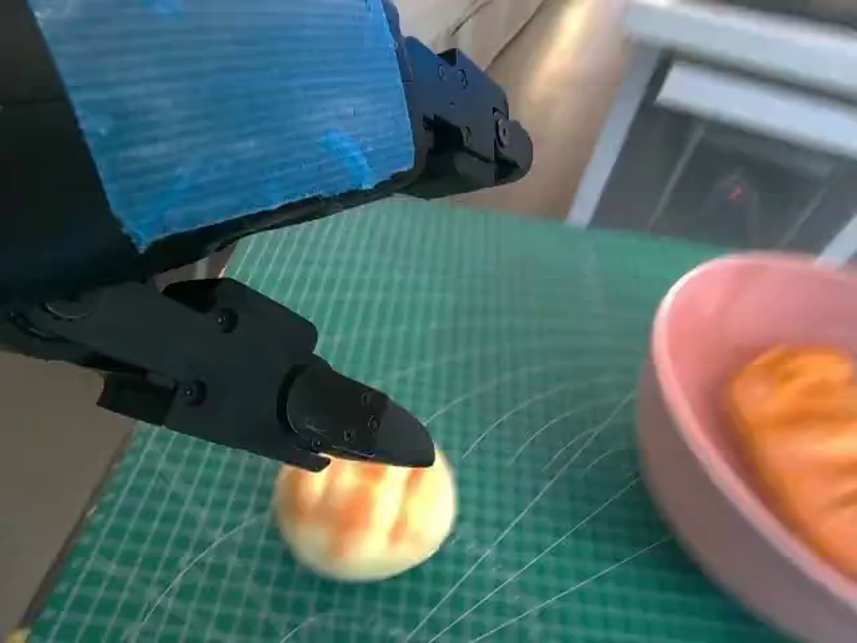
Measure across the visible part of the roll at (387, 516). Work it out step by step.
Real size ≈ 7.3 cm
Edges: (277, 525), (455, 511)
Size in the image = √((455 - 277)² + (525 - 511)²) = 179 px
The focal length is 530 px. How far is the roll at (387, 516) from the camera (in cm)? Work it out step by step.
Distance from the camera = focal length × real size / size in the image = 530 × 7.3 / 179 = 21.6 cm
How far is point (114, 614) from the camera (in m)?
0.208
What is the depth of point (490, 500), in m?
0.263
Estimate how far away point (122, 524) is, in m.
0.232
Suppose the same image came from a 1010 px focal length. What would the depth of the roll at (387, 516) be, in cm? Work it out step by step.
Distance from the camera = focal length × real size / size in the image = 1010 × 7.3 / 179 = 41.2 cm
